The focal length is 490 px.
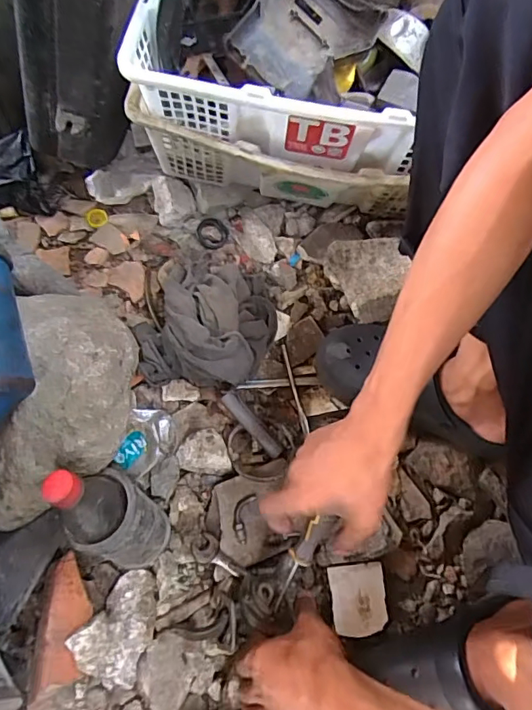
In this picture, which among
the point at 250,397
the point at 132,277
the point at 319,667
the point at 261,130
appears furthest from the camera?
the point at 132,277

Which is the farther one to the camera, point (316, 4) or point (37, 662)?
point (316, 4)

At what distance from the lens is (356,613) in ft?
1.839

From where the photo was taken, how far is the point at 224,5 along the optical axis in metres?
0.647

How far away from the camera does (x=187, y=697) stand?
0.541 meters

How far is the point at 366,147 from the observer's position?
0.605 m

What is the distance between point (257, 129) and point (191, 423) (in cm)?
38.8

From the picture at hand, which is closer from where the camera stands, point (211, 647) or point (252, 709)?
point (252, 709)

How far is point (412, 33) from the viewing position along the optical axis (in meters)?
0.602

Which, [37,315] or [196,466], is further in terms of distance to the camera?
[196,466]

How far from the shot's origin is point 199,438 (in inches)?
24.67

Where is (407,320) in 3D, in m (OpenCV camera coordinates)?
(0.109, -0.028, 0.376)

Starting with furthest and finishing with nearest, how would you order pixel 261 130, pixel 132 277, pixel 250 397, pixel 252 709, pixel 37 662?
pixel 132 277, pixel 250 397, pixel 261 130, pixel 37 662, pixel 252 709

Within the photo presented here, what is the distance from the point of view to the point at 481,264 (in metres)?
0.342

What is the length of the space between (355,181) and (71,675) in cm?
62.4

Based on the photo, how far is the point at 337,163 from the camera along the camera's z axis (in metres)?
0.638

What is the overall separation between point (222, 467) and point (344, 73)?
1.778 ft

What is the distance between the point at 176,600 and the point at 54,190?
2.062ft

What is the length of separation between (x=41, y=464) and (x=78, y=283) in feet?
1.152

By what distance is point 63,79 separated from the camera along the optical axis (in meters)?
0.589

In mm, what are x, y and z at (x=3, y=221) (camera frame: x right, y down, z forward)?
(-407, -209, 746)

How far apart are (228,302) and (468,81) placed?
382 millimetres

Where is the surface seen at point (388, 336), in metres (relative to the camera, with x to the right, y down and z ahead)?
(0.100, -0.016, 0.401)
